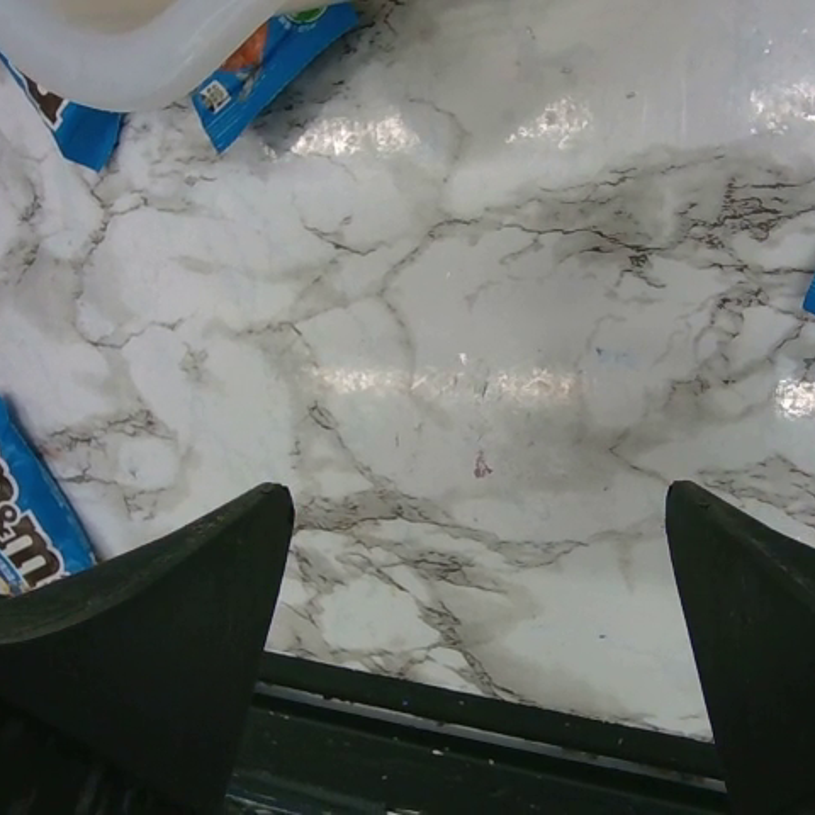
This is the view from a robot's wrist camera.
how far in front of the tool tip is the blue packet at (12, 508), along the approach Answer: 8.5 cm
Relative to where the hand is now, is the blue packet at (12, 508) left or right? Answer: left
